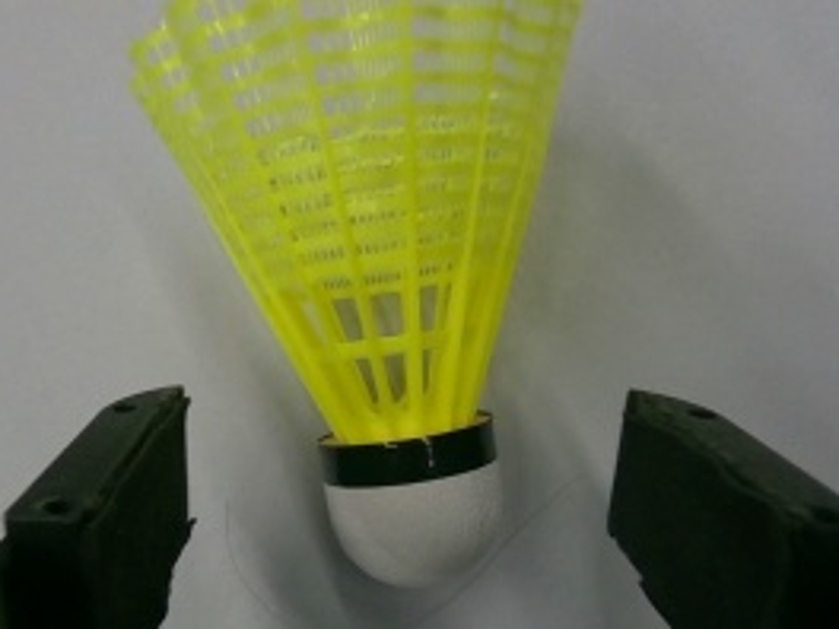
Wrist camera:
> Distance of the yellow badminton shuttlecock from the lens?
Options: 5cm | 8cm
8cm
